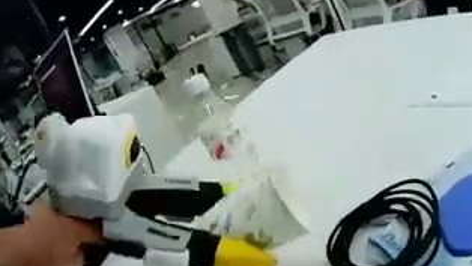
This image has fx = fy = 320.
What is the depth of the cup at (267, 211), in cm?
23.4
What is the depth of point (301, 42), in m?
2.836
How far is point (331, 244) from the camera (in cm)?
27.5
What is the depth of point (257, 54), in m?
3.491
